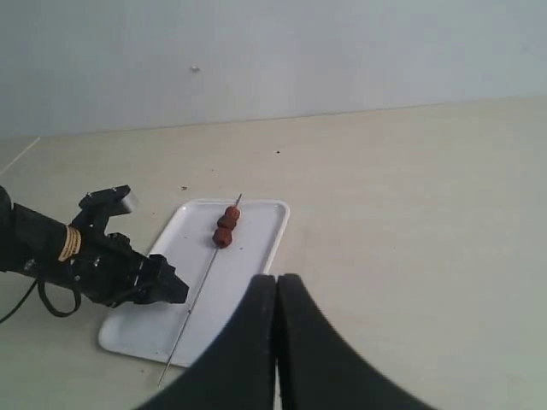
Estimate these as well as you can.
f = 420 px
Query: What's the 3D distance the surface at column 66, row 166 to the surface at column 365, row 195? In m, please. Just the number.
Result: 0.643
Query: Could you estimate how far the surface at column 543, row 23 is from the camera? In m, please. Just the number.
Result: 0.599
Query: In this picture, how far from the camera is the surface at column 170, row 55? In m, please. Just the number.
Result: 0.807
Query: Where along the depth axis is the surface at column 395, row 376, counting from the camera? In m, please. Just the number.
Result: 0.403
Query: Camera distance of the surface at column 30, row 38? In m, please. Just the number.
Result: 0.873
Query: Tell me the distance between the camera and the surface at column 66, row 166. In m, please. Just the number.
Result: 0.896
